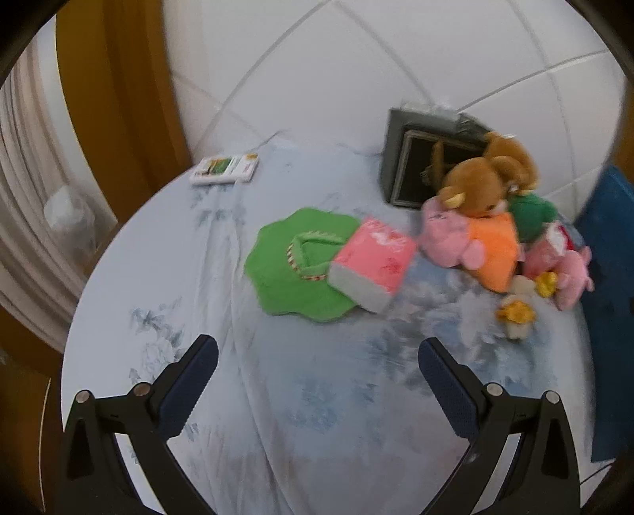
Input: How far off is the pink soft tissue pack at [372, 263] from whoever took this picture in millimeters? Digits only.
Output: 290
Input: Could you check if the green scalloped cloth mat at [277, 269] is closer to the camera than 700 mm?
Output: yes
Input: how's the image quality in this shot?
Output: it's a bit soft and hazy, with dark corners, but the main objects are still easy to make out.
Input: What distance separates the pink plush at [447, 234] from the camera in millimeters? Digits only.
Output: 337
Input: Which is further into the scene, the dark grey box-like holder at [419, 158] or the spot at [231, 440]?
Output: dark grey box-like holder at [419, 158]
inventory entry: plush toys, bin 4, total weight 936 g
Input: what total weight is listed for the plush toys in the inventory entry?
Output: 936 g
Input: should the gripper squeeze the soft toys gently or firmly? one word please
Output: gently
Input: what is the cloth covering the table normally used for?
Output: it's used to protect and decorate a tabletop.
